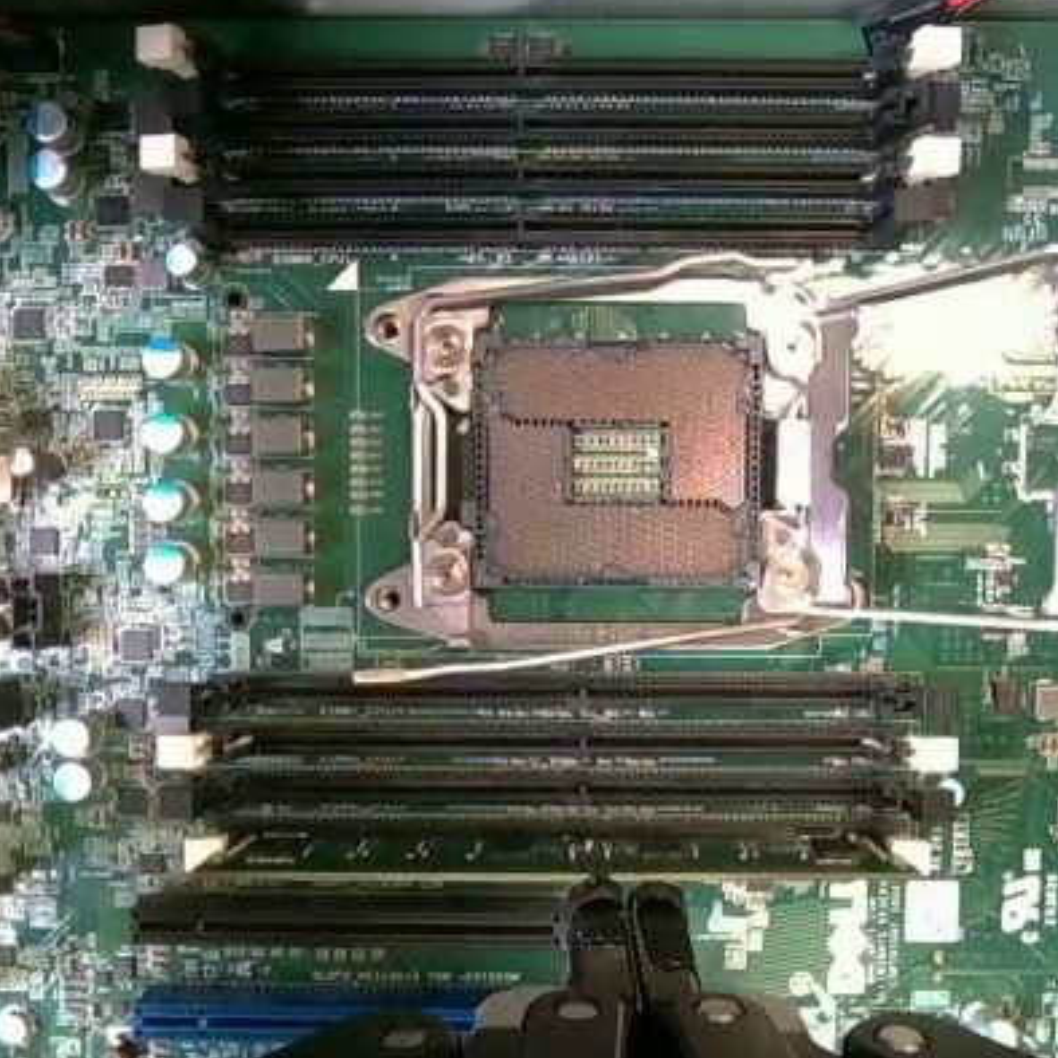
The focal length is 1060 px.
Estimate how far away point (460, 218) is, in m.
0.214
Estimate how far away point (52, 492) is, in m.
0.221
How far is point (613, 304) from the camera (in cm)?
21.7
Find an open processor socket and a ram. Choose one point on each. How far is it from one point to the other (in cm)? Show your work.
Open processor socket: pixel (618, 476), depth ≈ 21.8 cm
Ram: pixel (551, 844), depth ≈ 22.2 cm
Gap in the image plane ≈ 7.8 cm
Depth gap = 22.2 - 21.8 = 0.4 cm
Total distance = √(gap in the image plane² + depth gap²) = √(7.8² + 0.4²) = 7.8 cm
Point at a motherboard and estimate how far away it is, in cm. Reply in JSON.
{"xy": [1035, 852], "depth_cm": 22.4}
